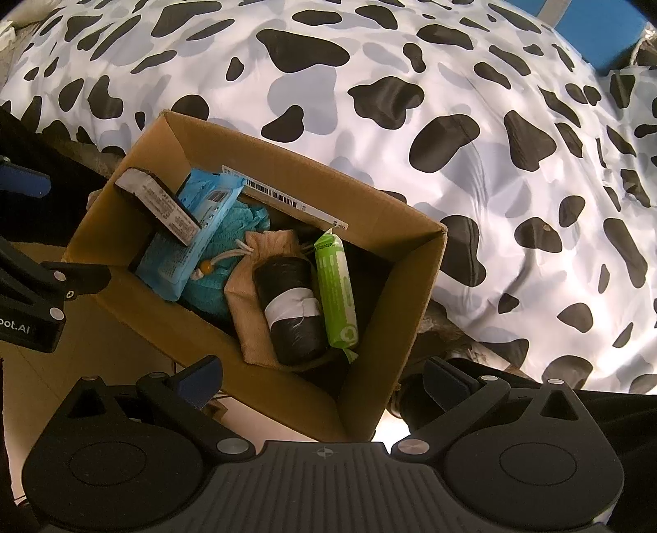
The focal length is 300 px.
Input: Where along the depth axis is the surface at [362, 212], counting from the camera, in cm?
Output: Around 23.3 centimeters.
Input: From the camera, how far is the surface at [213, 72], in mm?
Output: Around 246 millimeters.
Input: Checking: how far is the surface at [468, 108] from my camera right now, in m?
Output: Around 0.255 meters.
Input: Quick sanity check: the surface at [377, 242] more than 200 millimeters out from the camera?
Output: Yes.
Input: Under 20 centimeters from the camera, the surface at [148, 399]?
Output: Yes.
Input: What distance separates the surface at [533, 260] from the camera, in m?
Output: Around 0.245 meters.
